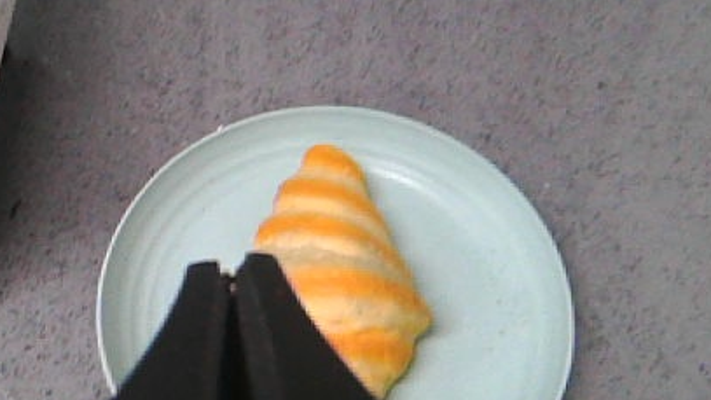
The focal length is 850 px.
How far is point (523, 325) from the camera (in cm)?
37.1
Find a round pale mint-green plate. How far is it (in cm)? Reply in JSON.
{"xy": [481, 390], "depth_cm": 35.8}
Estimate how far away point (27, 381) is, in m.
0.383
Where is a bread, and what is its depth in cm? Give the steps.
Pixel: (325, 233)
Edge pixels: (285, 182), (414, 340)
Apparent size = √((414 - 285)² + (340 - 182)²) = 204 px
Actual size ≈ 9.0 cm
Depth = focal length · actual size / apparent size = 850 · 9.0 / 204 = 37.5 cm
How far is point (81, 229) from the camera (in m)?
0.434
